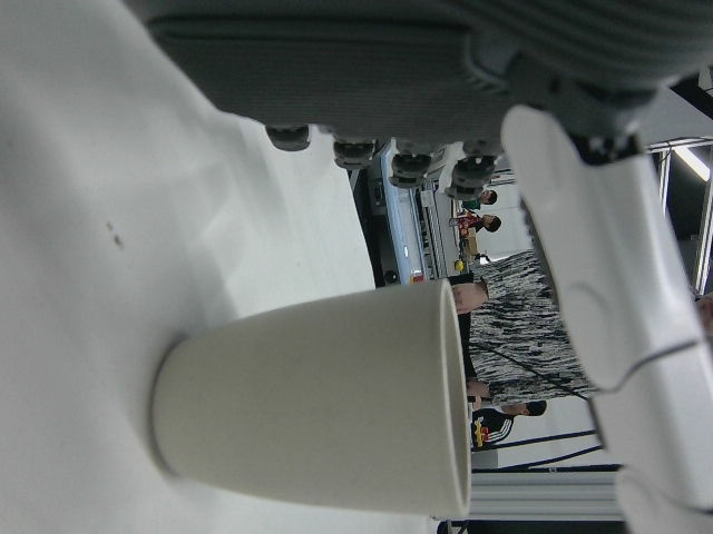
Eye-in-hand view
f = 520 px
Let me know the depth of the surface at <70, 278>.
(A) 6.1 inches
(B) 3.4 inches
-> A
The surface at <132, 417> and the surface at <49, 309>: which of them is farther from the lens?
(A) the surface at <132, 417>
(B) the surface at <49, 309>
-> A
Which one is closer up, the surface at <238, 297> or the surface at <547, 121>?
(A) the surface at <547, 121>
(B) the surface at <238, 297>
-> A
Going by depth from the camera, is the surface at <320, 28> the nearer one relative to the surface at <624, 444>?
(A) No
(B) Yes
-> B
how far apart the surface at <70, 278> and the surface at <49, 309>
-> 0.5 inches
